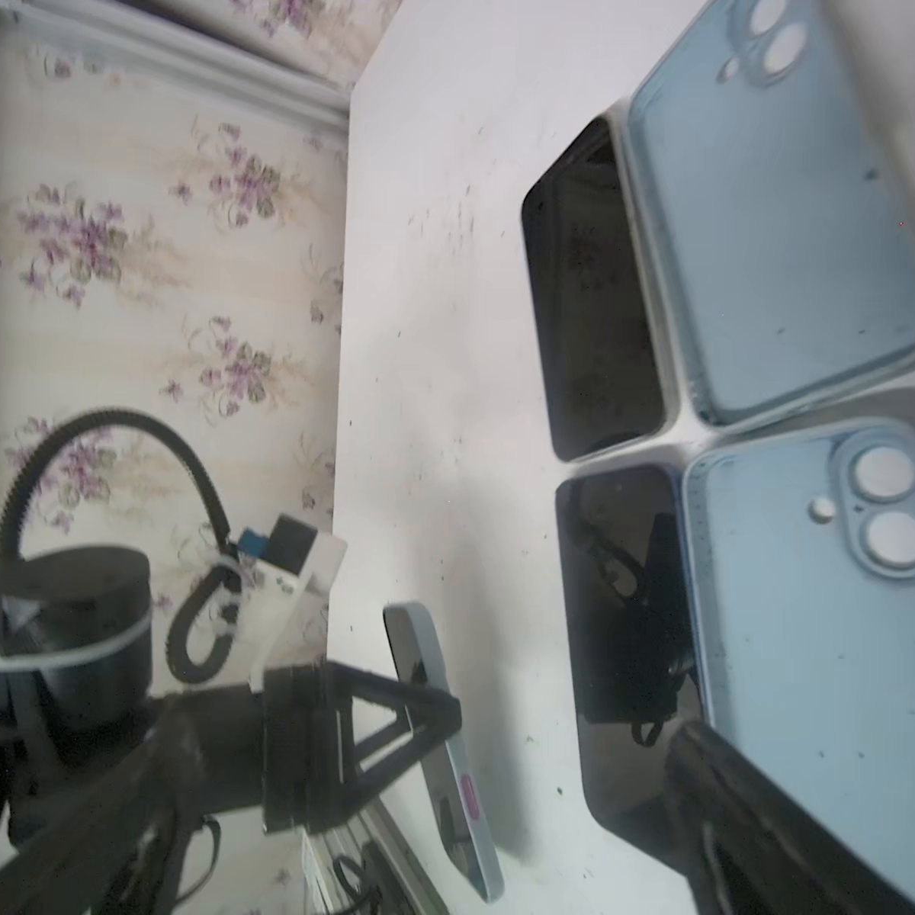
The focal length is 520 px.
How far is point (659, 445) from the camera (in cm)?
21.8
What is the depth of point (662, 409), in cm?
21.1
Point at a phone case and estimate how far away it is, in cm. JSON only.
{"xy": [839, 650], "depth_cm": 15.6}
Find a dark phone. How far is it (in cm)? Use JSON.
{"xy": [599, 370], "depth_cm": 24.2}
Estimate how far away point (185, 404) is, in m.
0.611
